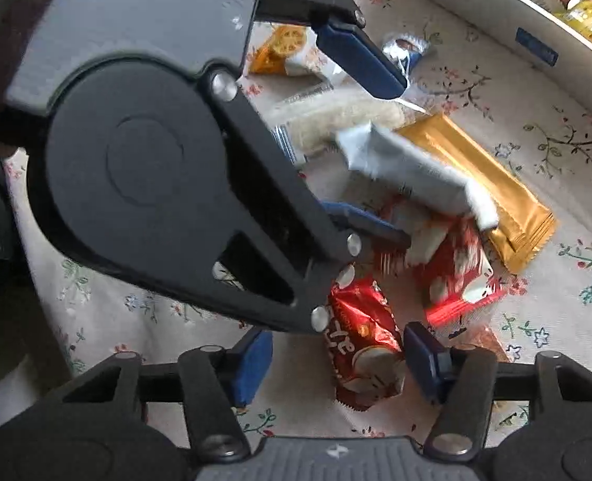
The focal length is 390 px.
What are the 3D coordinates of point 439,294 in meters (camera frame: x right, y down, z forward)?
(0.063, 0.024, 0.161)

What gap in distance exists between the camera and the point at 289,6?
11.3cm

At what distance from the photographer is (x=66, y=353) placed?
22.0 centimetres

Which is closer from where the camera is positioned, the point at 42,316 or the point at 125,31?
the point at 125,31

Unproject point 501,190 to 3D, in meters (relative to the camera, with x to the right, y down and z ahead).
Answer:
(0.106, -0.026, 0.180)

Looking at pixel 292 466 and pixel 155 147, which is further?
pixel 155 147

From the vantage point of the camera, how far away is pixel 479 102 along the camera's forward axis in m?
0.207

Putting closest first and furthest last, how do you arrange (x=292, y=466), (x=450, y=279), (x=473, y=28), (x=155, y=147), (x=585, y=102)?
(x=292, y=466), (x=155, y=147), (x=450, y=279), (x=585, y=102), (x=473, y=28)

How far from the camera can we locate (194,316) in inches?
8.13

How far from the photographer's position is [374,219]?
0.470 feet

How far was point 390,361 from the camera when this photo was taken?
129 millimetres

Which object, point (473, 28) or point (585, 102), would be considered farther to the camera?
point (473, 28)

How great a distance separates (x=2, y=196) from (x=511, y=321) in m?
0.387

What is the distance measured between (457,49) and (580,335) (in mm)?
196

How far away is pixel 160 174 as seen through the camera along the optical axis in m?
0.077

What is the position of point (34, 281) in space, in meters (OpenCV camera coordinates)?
(-0.194, 0.030, 0.239)

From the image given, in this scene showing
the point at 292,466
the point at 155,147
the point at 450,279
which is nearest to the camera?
the point at 292,466

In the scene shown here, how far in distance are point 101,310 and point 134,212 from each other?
0.181 metres

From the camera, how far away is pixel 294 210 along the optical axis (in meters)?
0.103

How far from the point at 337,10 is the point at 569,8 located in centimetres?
20.6

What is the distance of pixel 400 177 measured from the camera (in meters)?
0.162

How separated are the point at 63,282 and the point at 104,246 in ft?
0.690

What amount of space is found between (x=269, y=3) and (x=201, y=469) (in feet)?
0.406
